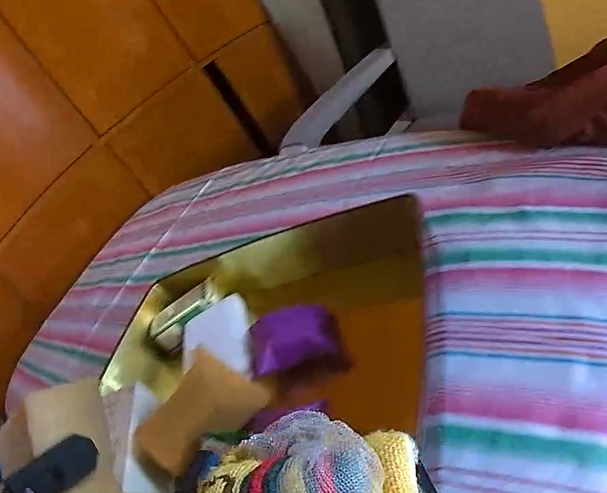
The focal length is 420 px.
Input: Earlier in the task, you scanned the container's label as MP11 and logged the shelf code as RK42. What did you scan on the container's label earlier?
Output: The container's label was scanned as MP11.
Input: Estimate the camera's range to the purple pouch at (x=296, y=340). [inches] Digits only.
Output: 10.9
Input: Estimate depth: pixel (x=395, y=485). [inches] Digits only.
Output: 3.0
Input: Who is nearer to the camera, pixel (x=225, y=107) or pixel (x=375, y=233)?
Output: pixel (x=375, y=233)
Input: So is pixel (x=542, y=357) further from the camera than 20 inches, would you say? Return a boolean.
Output: False
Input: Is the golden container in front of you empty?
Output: No, it has items inside.
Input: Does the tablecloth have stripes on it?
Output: Yes, the tablecloth is striped.
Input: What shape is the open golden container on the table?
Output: Rectangular, like a box
